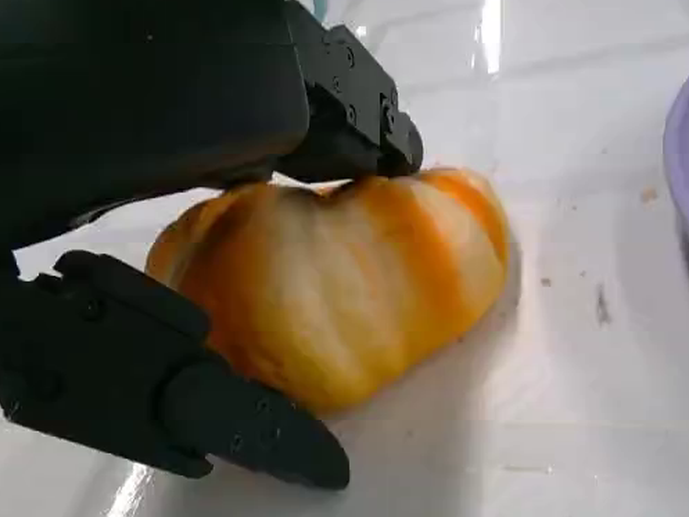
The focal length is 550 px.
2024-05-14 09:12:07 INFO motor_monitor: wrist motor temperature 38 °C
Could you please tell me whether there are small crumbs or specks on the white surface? Yes, a few small crumbs or specks are scattered on the white surface.
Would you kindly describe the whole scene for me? Two black gripper fingers reach in from the left around a golden-brown, bread-like item with paler stripes. It rests on a shiny white surface with a few small specks on it. Part of a purple object is visible at the right edge.
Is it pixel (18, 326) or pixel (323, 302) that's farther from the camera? Pixel (323, 302)
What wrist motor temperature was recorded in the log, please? 38 °C
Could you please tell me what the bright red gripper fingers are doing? The gripper fingers are actually black, not bright red, and they are positioned around a golden-brown, bread-like item.
